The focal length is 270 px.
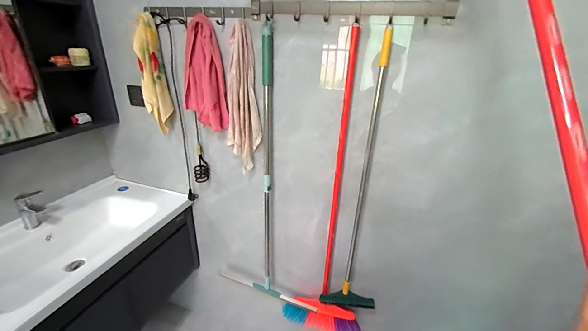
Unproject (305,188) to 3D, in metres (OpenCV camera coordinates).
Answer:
(0.046, 0.089, 1.047)

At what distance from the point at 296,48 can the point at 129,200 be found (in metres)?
0.987

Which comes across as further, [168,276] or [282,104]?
[168,276]

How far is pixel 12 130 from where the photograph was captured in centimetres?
132.4

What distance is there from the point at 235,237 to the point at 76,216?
64.2 cm

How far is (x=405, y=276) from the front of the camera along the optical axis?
1.188m

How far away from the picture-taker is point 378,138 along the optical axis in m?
0.934

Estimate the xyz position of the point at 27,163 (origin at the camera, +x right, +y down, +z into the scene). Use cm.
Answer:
(-90.4, -0.8, 92.6)

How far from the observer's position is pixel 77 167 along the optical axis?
1.135 metres

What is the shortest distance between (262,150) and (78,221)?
2.580ft

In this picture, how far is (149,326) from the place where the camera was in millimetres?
1391

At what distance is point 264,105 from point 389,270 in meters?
0.887

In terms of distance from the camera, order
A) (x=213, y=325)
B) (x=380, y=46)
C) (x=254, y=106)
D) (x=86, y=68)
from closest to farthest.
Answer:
(x=380, y=46), (x=254, y=106), (x=86, y=68), (x=213, y=325)

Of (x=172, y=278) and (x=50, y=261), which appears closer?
(x=50, y=261)

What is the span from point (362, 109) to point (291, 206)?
1.538 ft

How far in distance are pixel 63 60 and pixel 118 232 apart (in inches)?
27.57

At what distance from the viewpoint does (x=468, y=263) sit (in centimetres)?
106.9

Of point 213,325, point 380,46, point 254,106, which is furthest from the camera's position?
point 213,325

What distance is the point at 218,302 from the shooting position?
4.715 feet

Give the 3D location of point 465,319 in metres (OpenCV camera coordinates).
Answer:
(0.704, 0.630, 1.118)

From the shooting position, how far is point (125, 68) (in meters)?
1.124

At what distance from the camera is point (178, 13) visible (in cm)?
96.7

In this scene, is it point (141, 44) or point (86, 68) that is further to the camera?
point (86, 68)
